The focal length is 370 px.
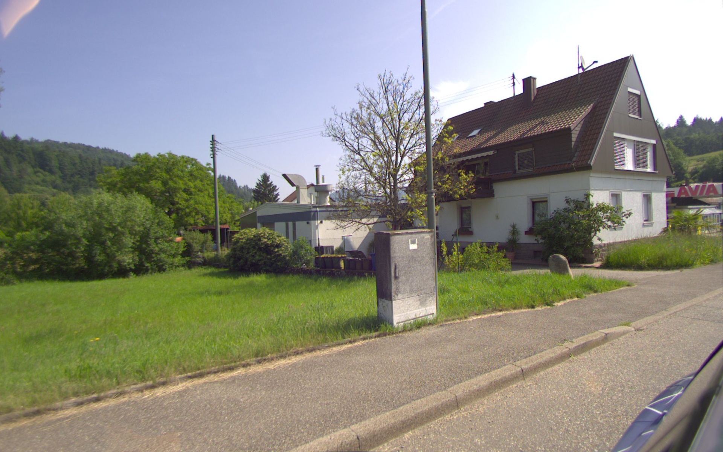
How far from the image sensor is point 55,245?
84.7 ft

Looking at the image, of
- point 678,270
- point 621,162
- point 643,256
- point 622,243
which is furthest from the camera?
point 621,162

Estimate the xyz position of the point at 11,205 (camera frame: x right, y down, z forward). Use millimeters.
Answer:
(-52187, -2395, 56433)

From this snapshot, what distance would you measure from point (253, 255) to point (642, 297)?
750 inches

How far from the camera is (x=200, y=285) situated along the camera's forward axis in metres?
18.8

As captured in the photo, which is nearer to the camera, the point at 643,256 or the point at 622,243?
the point at 643,256

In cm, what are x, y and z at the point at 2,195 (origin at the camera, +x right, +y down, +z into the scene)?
(-5524, -396, 5825)

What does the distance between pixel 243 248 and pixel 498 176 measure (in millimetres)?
15880

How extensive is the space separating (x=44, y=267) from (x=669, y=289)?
105ft

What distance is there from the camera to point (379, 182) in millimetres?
16308

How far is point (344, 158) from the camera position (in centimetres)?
1960

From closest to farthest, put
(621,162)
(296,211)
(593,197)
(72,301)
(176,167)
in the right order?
(72,301) < (593,197) < (621,162) < (296,211) < (176,167)

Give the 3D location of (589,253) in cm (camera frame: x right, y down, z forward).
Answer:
(1113, 146, 1783)

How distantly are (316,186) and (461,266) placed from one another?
16798 millimetres

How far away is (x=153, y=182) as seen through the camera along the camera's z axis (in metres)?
42.2

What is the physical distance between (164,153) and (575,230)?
4702 cm

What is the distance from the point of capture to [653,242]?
50.3 ft

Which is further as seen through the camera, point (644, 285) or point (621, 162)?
point (621, 162)

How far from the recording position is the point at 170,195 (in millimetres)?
43040

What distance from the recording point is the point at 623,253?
1556 centimetres

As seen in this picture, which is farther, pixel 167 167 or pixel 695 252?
pixel 167 167

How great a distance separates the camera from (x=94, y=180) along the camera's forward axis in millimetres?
45107

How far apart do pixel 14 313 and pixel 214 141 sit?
20.9 meters
